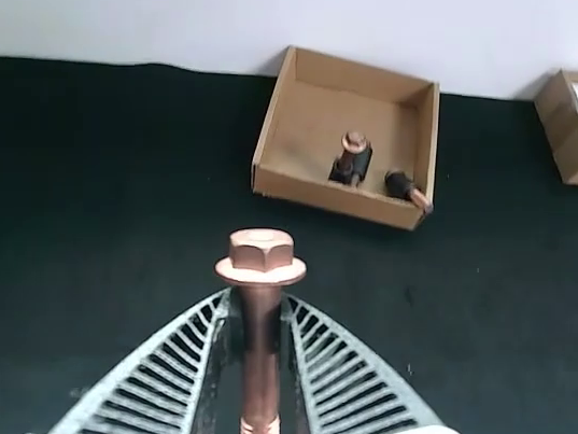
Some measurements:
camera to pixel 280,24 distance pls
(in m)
0.554 metres
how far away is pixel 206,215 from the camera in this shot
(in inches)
18.9 inches
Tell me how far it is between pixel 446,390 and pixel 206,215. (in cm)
26.9 centimetres
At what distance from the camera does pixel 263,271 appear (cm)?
12.0 centimetres
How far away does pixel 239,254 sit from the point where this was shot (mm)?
122 millimetres
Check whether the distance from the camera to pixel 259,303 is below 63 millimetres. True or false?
false
